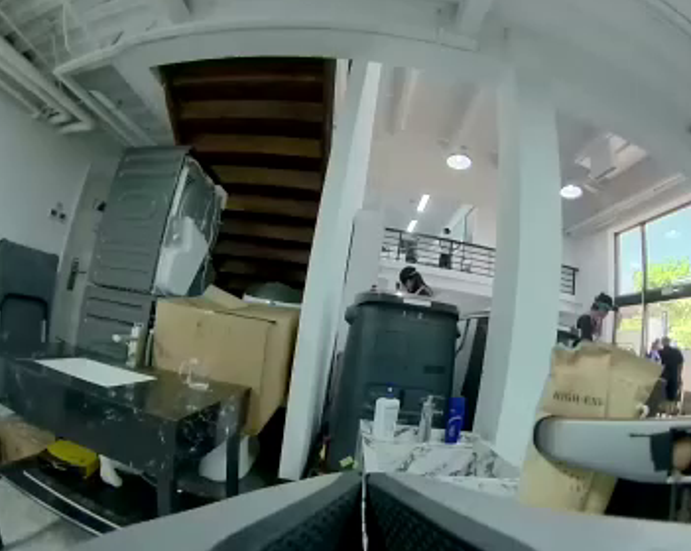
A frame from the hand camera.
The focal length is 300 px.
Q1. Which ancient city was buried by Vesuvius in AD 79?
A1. Pompeii

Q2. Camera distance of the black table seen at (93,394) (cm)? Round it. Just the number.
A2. 58

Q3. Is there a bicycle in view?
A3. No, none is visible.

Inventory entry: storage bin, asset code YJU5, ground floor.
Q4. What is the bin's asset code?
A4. The bin's asset code is YJU5.

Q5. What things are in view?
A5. Stairs, a table, a cardboard box, a large bin, bottles, paper bags, a railing, lights and people.

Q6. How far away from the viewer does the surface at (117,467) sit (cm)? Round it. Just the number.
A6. 87

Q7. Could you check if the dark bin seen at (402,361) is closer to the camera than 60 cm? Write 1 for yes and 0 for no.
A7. 0

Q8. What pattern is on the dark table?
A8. It has a black marble look with pale veins.

